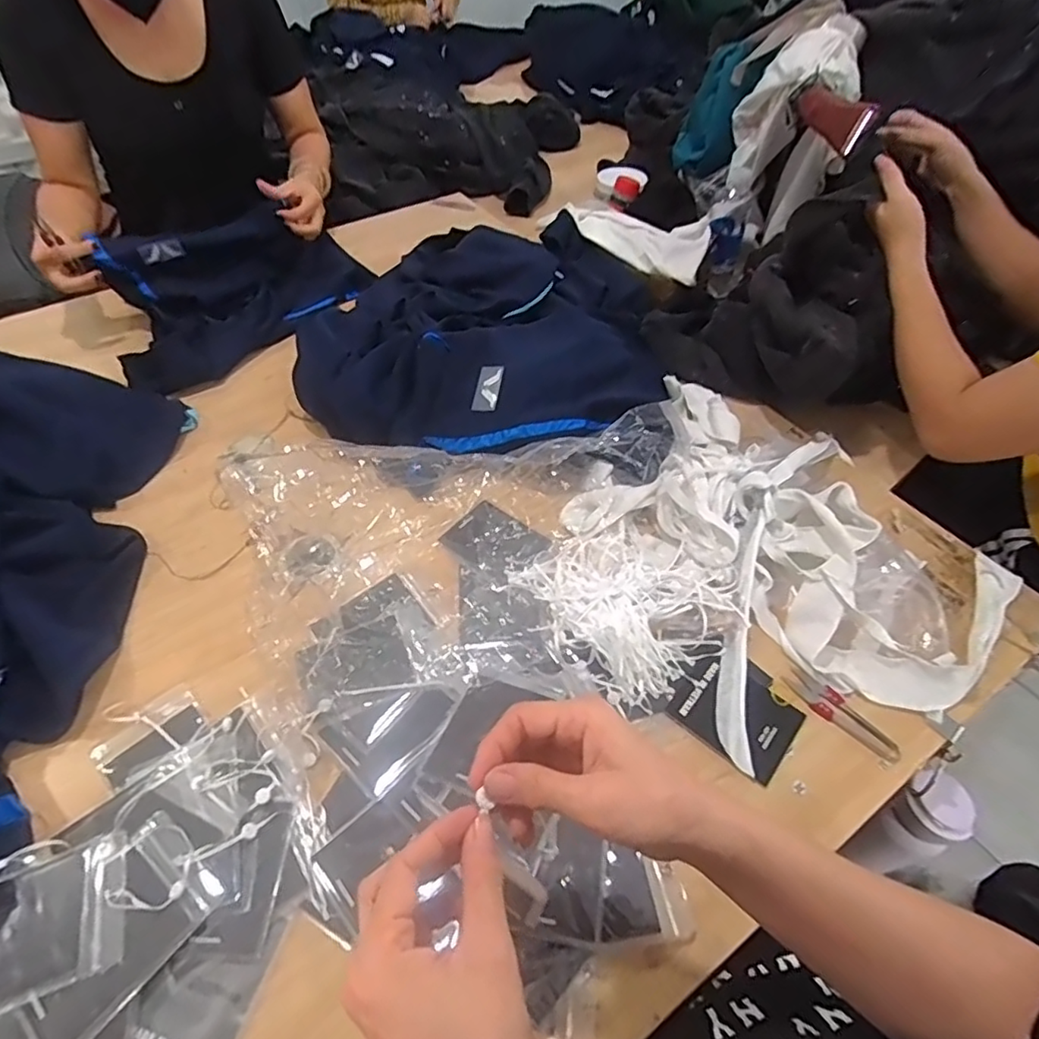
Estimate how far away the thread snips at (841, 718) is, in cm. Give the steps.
Edge pixels: (785, 675), (900, 754)
Physical span across the line of sight ≈ 12.5 cm
Span in the image = √((900 - 785)² + (754 - 675)²) = 140 px
Focal length ≈ 600 px
Depth = focal length · physical span / span in the image = 600 · 12.5 / 140 = 53.6 cm
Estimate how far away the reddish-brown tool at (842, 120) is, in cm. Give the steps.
Edge pixels: (805, 86), (866, 138)
Physical span across the line of sight ≈ 10.0 cm
Span in the image = √((866 - 805)² + (138 - 86)²) = 80 px
Depth = focal length · physical span / span in the image = 600 · 10.0 / 80 = 75.0 cm
